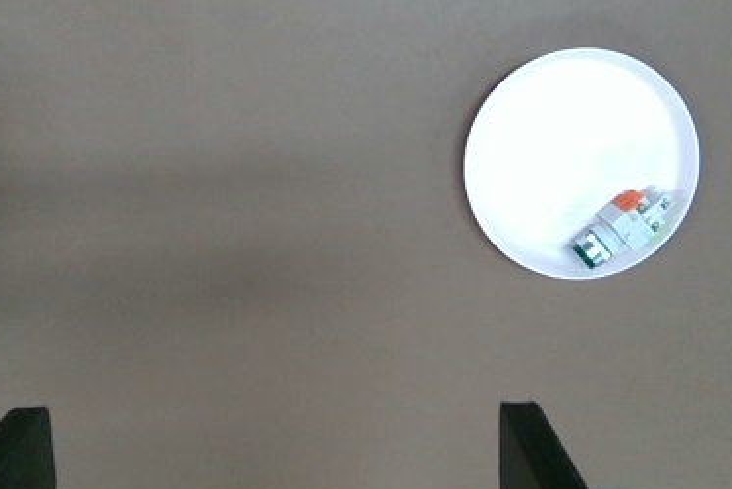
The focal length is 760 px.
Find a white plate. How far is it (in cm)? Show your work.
Pixel: (585, 124)
Endpoints: (498, 247), (665, 81)
Span in pixels = sqrt((665 - 498)^2 + (247 - 81)^2) = 235 px
True span ≈ 18.6 cm
Distance from the camera = focal length * true span / span in pixels = 760 * 18.6 / 235 = 60.2 cm
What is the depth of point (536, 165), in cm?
61.2
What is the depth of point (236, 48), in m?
0.611
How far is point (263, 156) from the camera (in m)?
0.621
